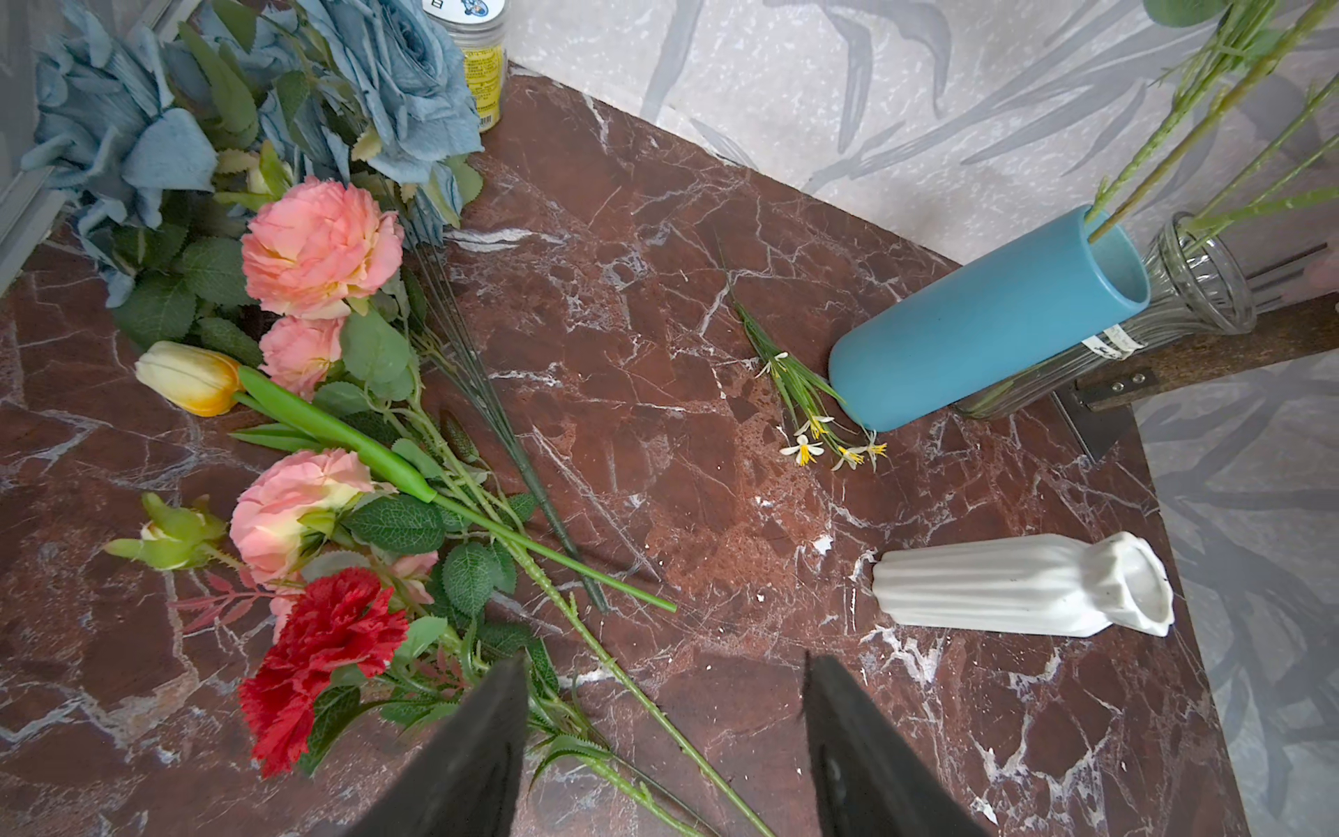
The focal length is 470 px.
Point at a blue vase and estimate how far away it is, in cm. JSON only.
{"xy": [1048, 289], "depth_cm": 29.9}
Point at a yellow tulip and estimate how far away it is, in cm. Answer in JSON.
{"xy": [192, 376], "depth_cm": 25.0}
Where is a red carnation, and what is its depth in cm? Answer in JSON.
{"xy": [341, 629], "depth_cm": 19.6}
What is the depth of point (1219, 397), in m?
0.66
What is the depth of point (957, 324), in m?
0.35
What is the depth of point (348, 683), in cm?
20.8
